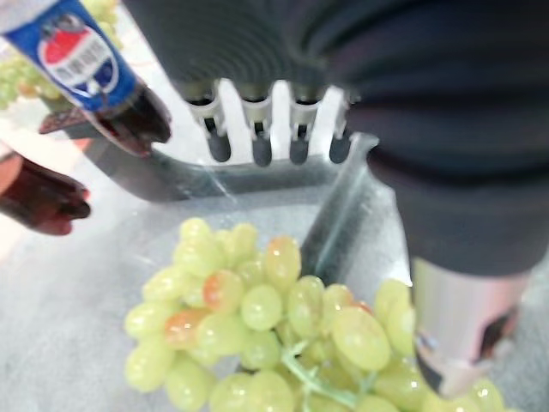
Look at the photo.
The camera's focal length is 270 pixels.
How far is the spot at (174, 59) located from the spot at (418, 243)? Use inches. Roughly is fine.
=> Approx. 3 inches
Distance of the spot at (174, 59) from camera < 2 inches? Reply YES or NO.
=> NO
What is the depth value of the spot at (115, 93)? Use inches. Roughly is fine.
=> Approx. 8 inches
how far away is the spot at (468, 294) from the spot at (247, 67)
Use inches. Roughly is fine.
=> Approx. 3 inches
Need depth of the spot at (253, 74) from the camera. Use inches. Roughly is fine.
=> Approx. 3 inches
what is distance of the spot at (247, 67) to the camera
Use inches. Roughly is fine.
=> Approx. 3 inches
